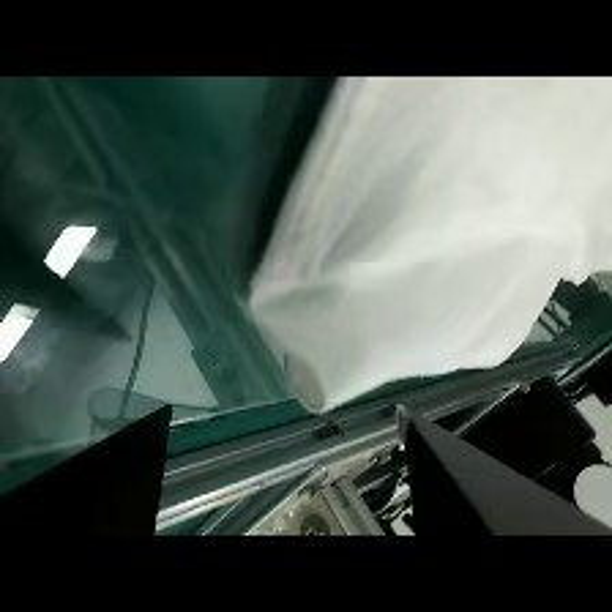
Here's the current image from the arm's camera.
Question: Is the gap between the camera and point (353, 443) smaller than 20 centimetres? (yes/no)
Answer: No

Question: Is the gap between the camera and point (91, 178) smaller than 7 centimetres? (yes/no)
Answer: No

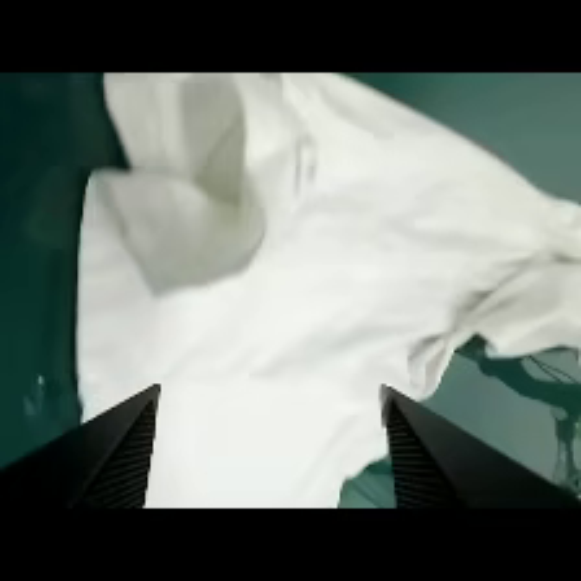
Question: Is the gap between the camera and point (304, 481) smaller than 20 centimetres? (yes/no)
Answer: No

Question: Is the gap between the camera and point (86, 188) smaller than 66 centimetres? (yes/no)
Answer: Yes

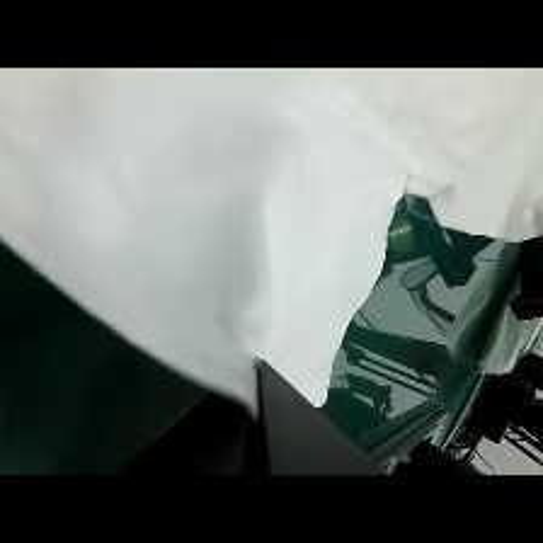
Question: Is the gap between the camera and point (461, 410) smaller than 50 centimetres? (yes/no)
Answer: No

Question: Is the gap between the camera and point (476, 398) smaller than 60 centimetres? (yes/no)
Answer: No

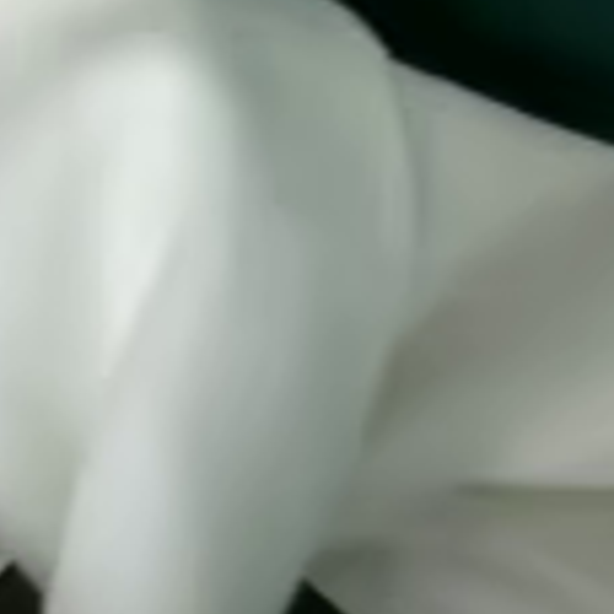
Question: Is the gap between the camera and point (455, 24) smaller than 7.9 centimetres? (yes/no)
Answer: No

Question: Is the gap between the camera and point (449, 18) smaller than 37 centimetres? (yes/no)
Answer: Yes

